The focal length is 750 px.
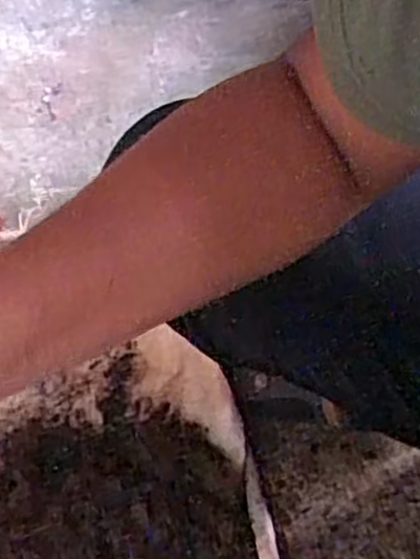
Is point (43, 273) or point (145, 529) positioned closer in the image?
point (43, 273)

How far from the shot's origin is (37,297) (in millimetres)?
324

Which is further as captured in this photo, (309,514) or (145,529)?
(309,514)

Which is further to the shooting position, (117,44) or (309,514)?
(117,44)

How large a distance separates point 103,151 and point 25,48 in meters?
0.214

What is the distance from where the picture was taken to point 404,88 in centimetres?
33.5

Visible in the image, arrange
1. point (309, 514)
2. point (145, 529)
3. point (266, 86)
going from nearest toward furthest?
point (266, 86)
point (145, 529)
point (309, 514)

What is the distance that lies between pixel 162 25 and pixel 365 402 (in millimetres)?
688

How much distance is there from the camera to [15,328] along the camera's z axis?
31.8 cm

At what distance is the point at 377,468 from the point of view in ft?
2.645

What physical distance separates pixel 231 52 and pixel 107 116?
216mm

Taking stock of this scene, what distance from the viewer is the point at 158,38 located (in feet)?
3.469

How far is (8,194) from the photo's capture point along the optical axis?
2.950ft

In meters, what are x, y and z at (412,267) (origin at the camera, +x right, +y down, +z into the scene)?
(0.145, -0.010, 0.552)

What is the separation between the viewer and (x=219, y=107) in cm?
39.2

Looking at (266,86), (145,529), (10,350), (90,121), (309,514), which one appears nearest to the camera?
(10,350)

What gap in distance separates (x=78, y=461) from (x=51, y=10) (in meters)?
0.662

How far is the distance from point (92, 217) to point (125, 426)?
476 millimetres

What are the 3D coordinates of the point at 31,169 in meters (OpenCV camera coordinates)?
(-0.224, -0.139, 0.921)

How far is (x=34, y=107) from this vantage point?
974 millimetres

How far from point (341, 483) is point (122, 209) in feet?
1.784

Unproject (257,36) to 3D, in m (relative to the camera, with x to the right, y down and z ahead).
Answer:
(0.069, -0.357, 1.076)

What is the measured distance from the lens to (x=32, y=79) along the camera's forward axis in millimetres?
997
